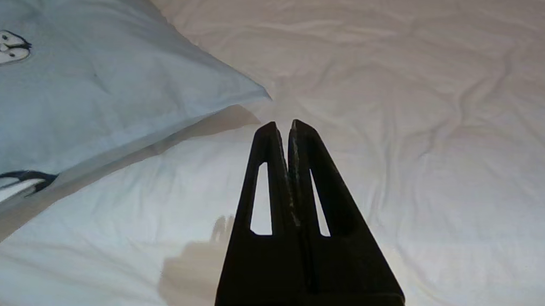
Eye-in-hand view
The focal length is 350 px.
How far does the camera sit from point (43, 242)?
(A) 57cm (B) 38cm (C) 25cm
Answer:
B
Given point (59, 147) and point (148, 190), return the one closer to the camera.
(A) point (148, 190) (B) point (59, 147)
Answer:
B
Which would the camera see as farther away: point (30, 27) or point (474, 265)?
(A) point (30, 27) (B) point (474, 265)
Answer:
B
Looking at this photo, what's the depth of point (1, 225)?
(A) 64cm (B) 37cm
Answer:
B
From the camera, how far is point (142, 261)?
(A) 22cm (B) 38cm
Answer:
B
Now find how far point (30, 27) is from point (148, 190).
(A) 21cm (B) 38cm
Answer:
A
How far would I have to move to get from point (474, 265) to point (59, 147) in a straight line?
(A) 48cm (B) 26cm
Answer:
A
